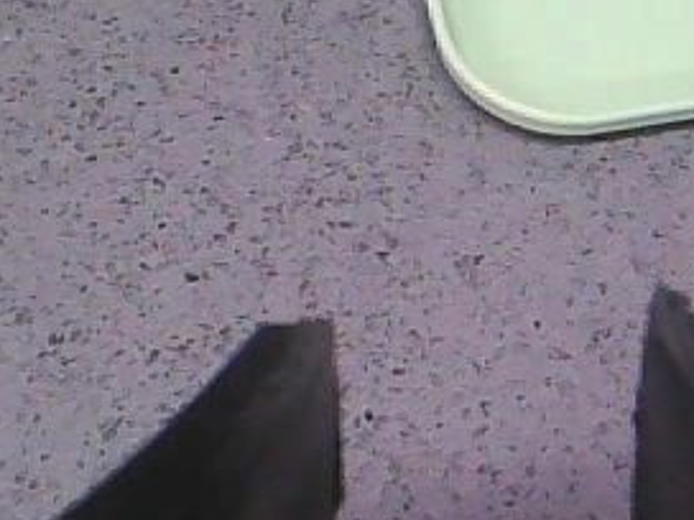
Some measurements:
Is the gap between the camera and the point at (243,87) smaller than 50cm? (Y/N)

Y

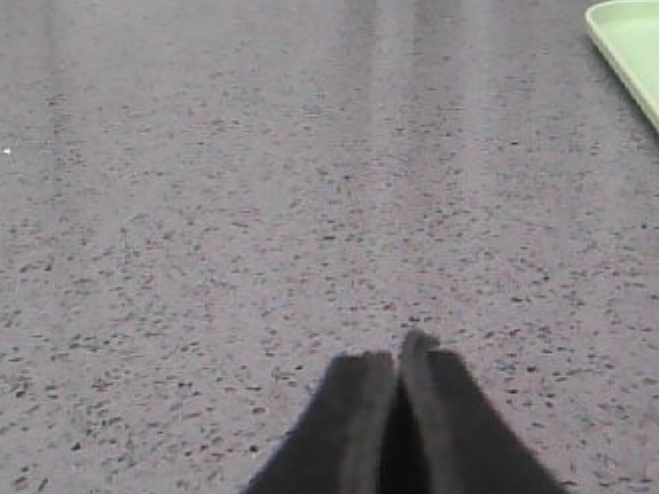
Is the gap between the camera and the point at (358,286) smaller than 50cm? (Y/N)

Y

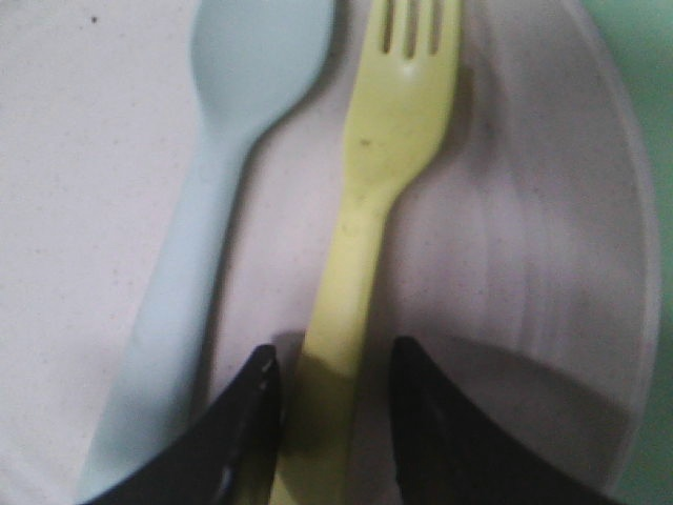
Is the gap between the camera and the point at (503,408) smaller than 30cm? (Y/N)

Y

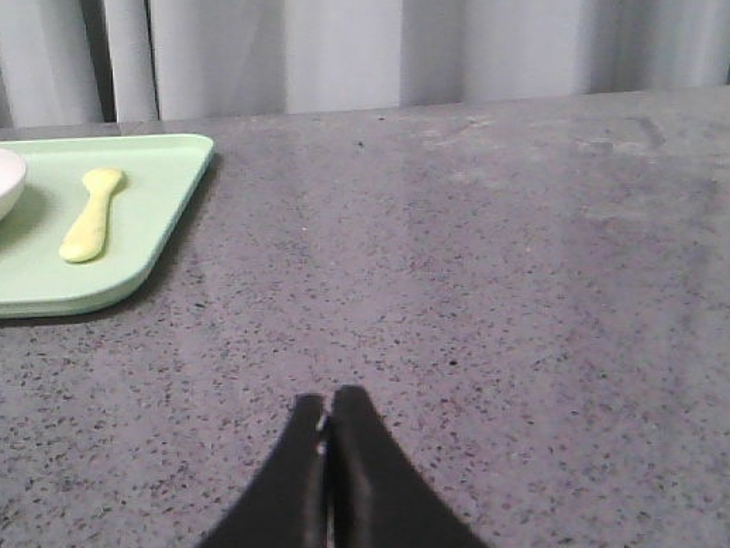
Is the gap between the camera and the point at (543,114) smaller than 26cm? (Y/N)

N

